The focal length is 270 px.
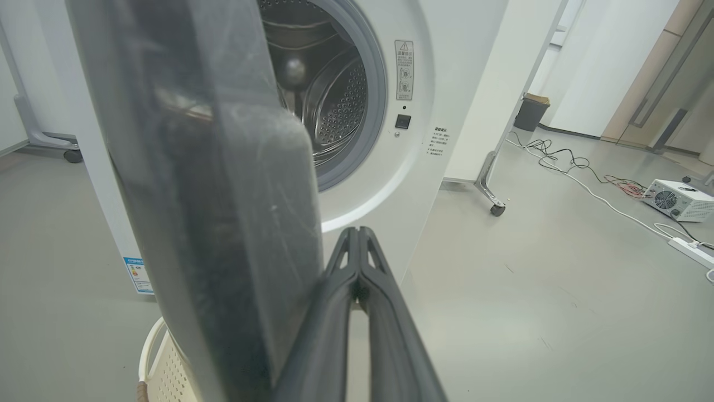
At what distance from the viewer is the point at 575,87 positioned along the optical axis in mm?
2804

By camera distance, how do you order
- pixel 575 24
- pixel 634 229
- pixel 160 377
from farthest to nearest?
pixel 575 24, pixel 634 229, pixel 160 377

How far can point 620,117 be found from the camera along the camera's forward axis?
9.615ft

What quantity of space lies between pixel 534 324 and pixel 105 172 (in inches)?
38.63

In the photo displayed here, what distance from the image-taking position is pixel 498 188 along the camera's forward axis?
1415 millimetres

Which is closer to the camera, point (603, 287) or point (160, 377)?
point (160, 377)

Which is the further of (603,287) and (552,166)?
(552,166)

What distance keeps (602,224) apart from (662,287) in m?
0.395

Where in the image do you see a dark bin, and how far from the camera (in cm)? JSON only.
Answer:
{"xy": [530, 112], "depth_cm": 276.9}

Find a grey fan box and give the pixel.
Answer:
(678, 201)

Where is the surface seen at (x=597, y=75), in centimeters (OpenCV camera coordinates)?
(250.9, -124.0, 273.2)

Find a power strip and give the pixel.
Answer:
[691, 251]

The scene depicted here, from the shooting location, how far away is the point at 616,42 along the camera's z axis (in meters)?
2.556

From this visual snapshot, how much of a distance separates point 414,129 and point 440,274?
53.1 centimetres

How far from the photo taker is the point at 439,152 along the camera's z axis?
45.1 centimetres

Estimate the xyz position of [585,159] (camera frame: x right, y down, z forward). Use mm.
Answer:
(1915, -294, 2224)

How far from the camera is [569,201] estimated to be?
1.436 meters

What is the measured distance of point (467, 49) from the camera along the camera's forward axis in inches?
14.60

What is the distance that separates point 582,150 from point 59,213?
342.7 centimetres

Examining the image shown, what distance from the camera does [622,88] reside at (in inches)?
109.36
